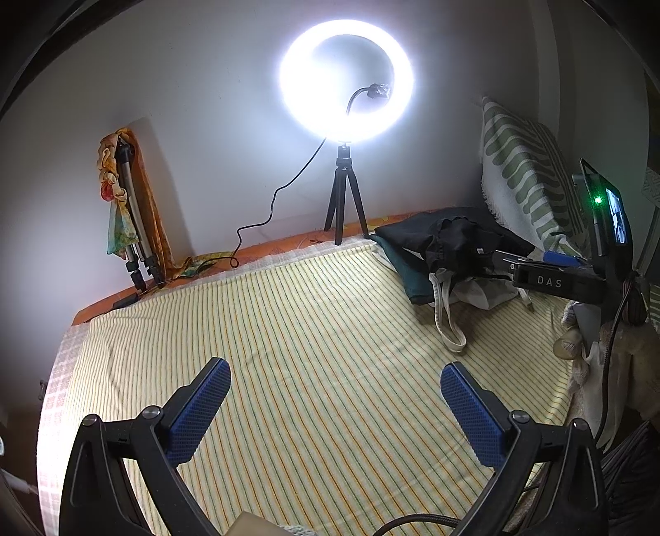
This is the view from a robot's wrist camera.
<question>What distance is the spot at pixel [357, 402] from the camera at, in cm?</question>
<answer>25.4</answer>
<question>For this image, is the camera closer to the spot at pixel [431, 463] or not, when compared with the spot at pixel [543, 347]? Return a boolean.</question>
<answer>True</answer>
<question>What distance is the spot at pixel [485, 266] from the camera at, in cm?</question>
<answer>34.5</answer>
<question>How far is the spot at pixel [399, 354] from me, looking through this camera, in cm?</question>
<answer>30.1</answer>
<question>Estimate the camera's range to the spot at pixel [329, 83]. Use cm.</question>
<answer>36.8</answer>
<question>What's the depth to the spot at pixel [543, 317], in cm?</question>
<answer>31.0</answer>
